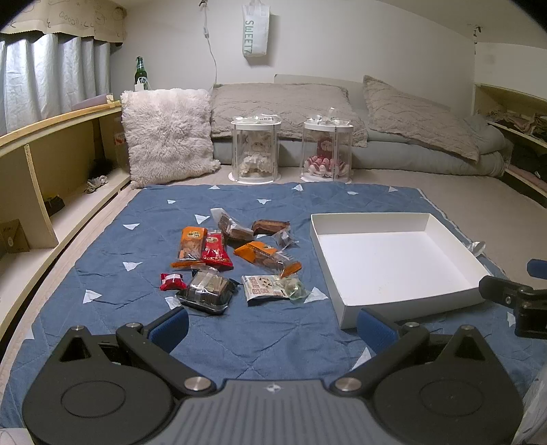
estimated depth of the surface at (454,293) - 331 millimeters
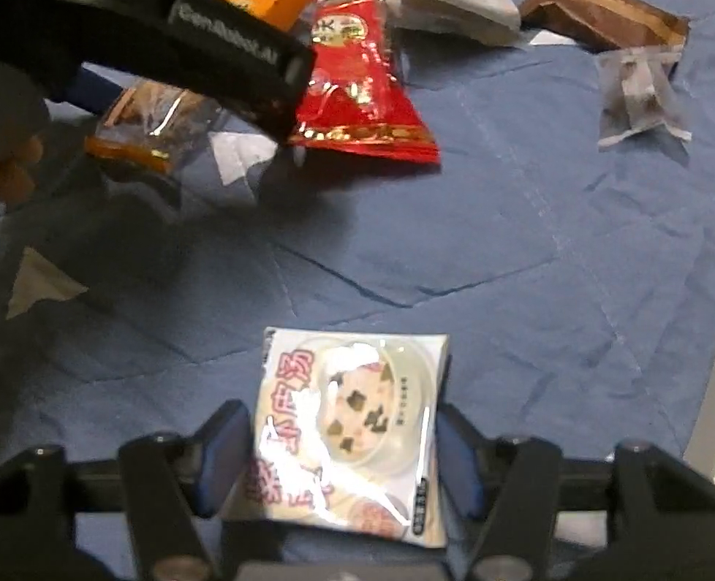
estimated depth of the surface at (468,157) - 222 millimeters
